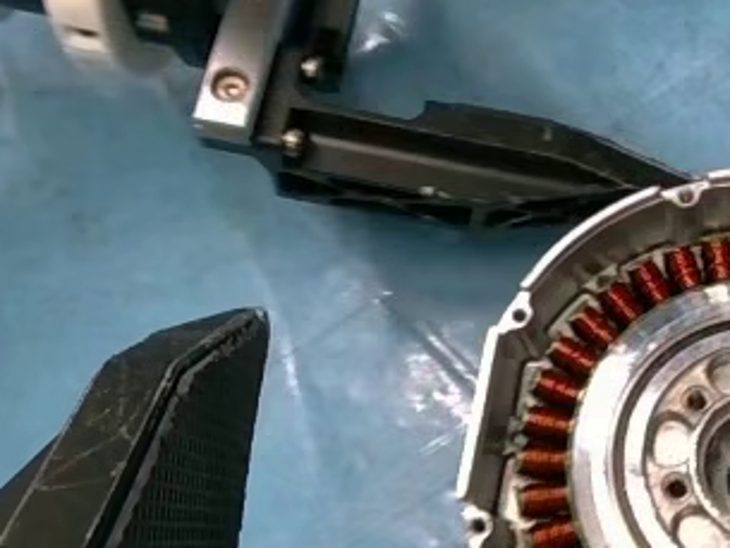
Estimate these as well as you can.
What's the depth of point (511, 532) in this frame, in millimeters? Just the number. 152
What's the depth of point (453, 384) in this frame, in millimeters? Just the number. 193
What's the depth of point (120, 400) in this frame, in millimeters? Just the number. 77
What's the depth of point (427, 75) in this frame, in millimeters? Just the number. 220
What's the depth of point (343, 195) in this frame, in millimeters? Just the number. 170
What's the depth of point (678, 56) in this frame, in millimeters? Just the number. 203
